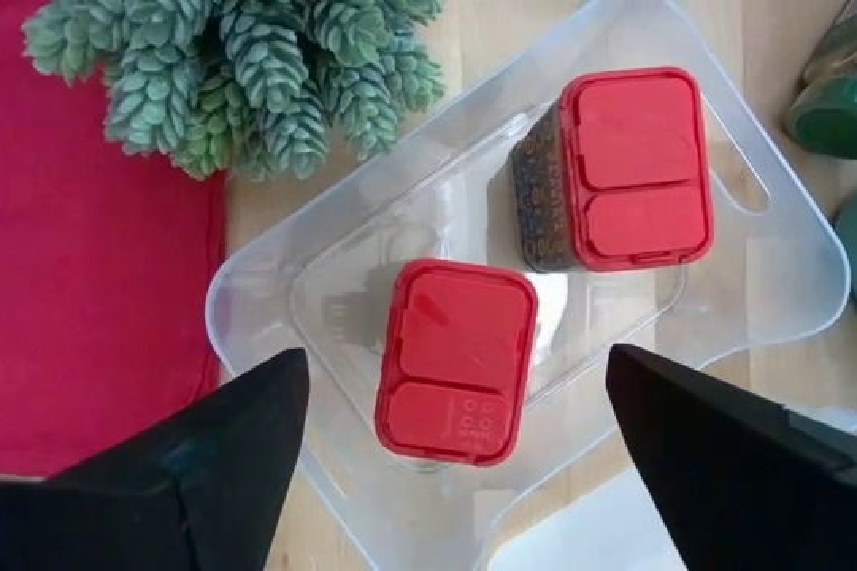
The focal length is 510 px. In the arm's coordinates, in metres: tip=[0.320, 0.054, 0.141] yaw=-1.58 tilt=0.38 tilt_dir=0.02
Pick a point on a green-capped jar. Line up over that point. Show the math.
Green-capped jar: at (851, 116)
Going straight down, the gripper lands at: (442, 343)
Error right in the picture ≈ 0.182 m
Error up in the picture ≈ 0.095 m
Picture right, in the arm's axes = (cos(yaw), sin(yaw)) = (cos(-1.58), sin(-1.58)) = (-0.009, -1.000)
Picture up, in the arm's axes = (-sin(yaw), cos(yaw)) = (1.000, -0.009)
Move = error right × picture right + error up × picture up = 0.182 × (-0.009, -1.000) + 0.095 × (1.000, -0.009) = (0.093, -0.183) m
New position = tip + move = (0.320, 0.054) + (0.093, -0.183) = (0.413, -0.129) m
Length of the move = √(0.093² + (-0.183)²) = 0.205 m
Lined up before the move (within 0.02 m)? 0.205 ≥ 0.02, so no
